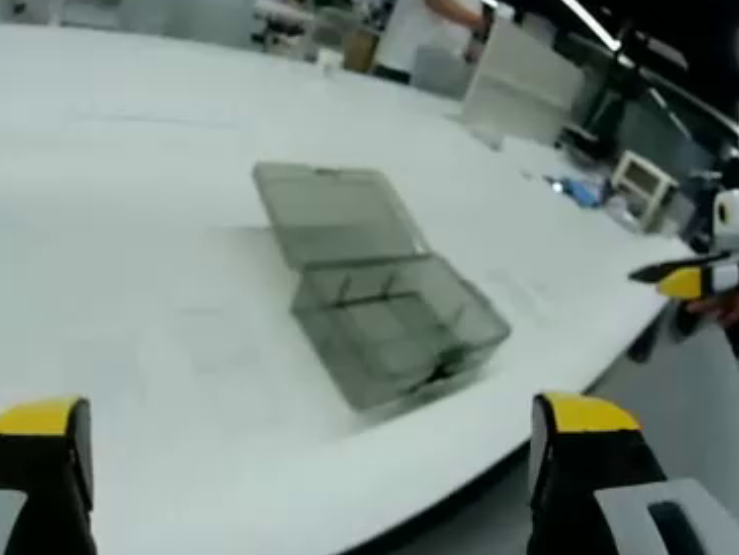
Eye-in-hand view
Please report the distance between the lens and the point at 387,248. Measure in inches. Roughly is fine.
about 17 in
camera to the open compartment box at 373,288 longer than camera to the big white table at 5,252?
yes
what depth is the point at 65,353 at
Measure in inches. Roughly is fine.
about 9 in
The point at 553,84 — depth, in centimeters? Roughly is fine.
about 143 cm
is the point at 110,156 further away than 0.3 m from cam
yes
